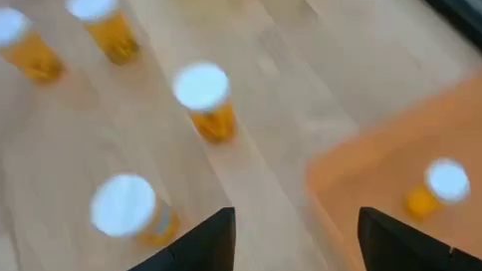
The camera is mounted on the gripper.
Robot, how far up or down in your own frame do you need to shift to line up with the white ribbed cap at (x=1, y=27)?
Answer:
Up: 7.1 cm
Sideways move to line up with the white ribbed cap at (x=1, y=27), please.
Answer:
Left: 26.5 cm
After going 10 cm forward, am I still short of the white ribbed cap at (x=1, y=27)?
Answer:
Yes
